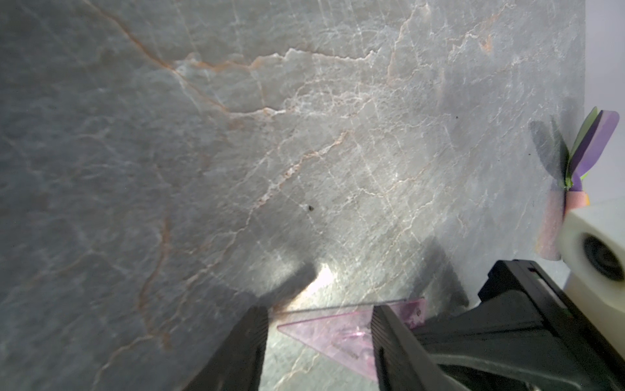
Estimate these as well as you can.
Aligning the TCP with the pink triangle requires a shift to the right.
